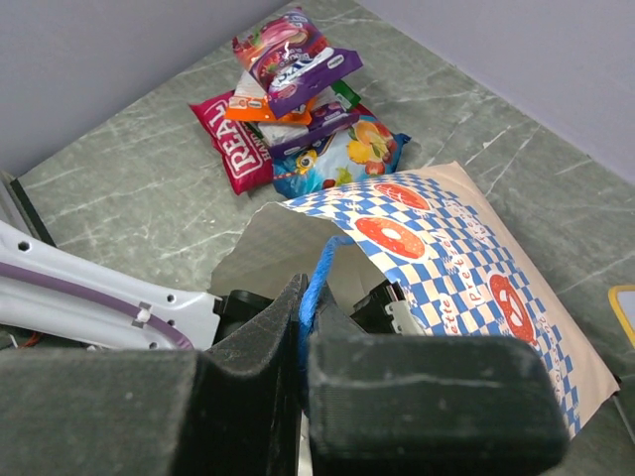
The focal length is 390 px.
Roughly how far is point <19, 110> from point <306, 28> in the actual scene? about 48.9cm
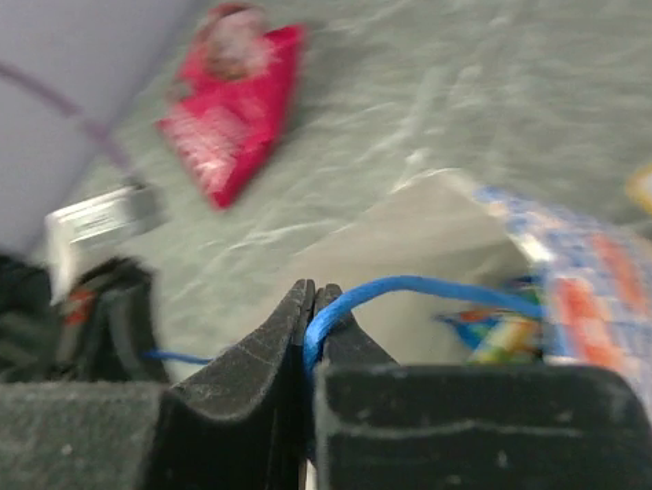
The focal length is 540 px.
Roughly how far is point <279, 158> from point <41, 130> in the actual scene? about 39.6cm
